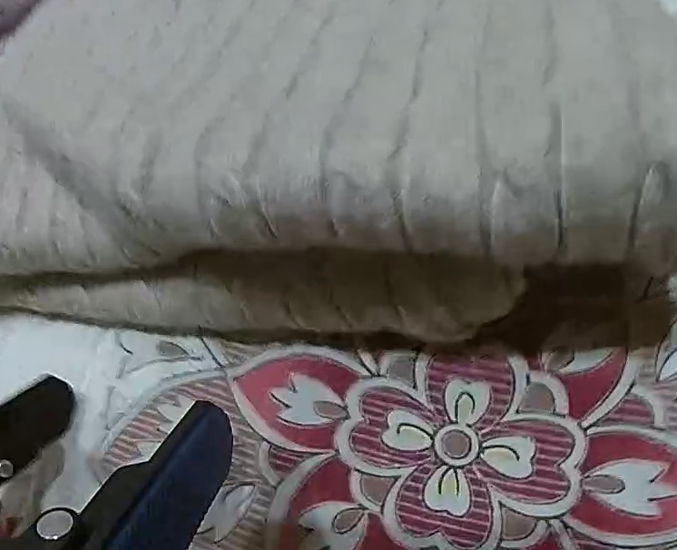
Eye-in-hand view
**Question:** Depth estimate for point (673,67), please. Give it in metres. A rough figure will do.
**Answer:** 0.11 metres.

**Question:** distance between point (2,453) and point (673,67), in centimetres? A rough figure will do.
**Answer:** 16 centimetres.

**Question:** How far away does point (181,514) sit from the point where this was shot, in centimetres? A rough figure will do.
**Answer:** 9 centimetres.

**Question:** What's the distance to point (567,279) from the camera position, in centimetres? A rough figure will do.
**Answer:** 14 centimetres.

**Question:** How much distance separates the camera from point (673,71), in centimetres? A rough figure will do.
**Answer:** 11 centimetres.

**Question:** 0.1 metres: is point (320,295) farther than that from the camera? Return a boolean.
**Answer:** True

